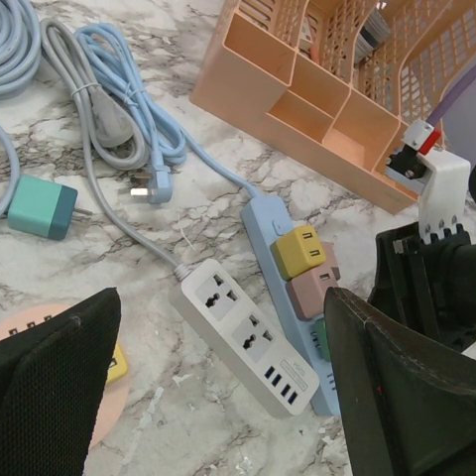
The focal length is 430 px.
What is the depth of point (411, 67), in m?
0.71
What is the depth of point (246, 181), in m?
0.48
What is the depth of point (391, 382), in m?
0.09
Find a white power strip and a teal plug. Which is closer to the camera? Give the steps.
White power strip: at (211, 301), depth ≈ 38.4 cm
Teal plug: at (42, 207), depth ≈ 34.1 cm
Compare the depths: 34.1 < 38.4
Closer to the camera: teal plug
